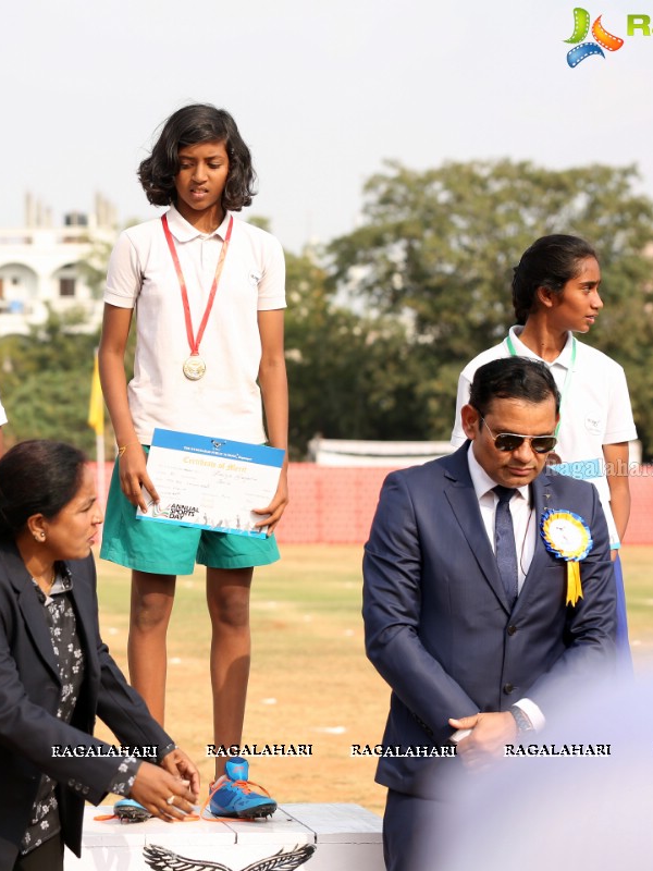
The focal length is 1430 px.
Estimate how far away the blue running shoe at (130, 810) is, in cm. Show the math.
Edges: (116, 801), (144, 821)
Physical span parallel to the image plane ≈ 10.0 cm
Span in the image = √((144 − 116)² + (821 − 801)²) = 34 px
Depth = focal length × physical span / span in the image = 1430 × 10.0 / 34 = 420.6 cm
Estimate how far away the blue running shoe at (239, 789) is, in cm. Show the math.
Edges: (206, 808), (277, 808)
Physical span parallel to the image plane ≈ 20.7 cm
Span in the image = 277 − 206 = 71 px
Depth = focal length × physical span / span in the image = 1430 × 20.7 / 71 = 416.9 cm
